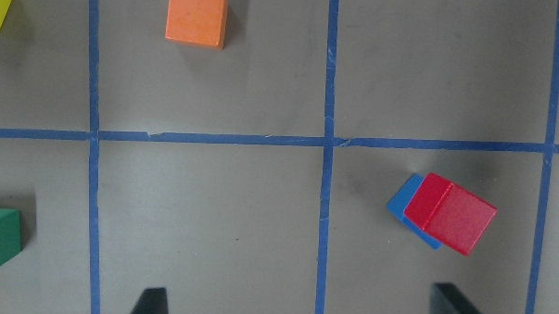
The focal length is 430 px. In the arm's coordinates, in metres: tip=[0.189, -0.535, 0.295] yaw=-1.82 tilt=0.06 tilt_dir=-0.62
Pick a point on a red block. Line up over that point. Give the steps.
Red block: pixel (442, 208)
Going straight down, the gripper lands at: (270, 179)
Error right in the picture ≈ 0.141 m
Error up in the picture ≈ -0.012 m
Picture right, in the arm's axes = (cos(yaw), sin(yaw)) = (cos(-1.82), sin(-1.82)) = (-0.247, -0.969)
Picture up, in the arm's axes = (-sin(yaw), cos(yaw)) = (0.969, -0.247)
Move = error right * picture right + error up * picture up = 0.141 * (-0.247, -0.969) + (-0.012) * (0.969, -0.247) = (-0.046, -0.134) m
Goal = tip + move = (0.189, -0.535) + (-0.046, -0.134) = (0.143, -0.669) m
Length of the move = sqrt((-0.046)^2 + (-0.134)^2) = 0.142 m
Already lined up (within 0.02 m)? 0.142 >= 0.02, so no
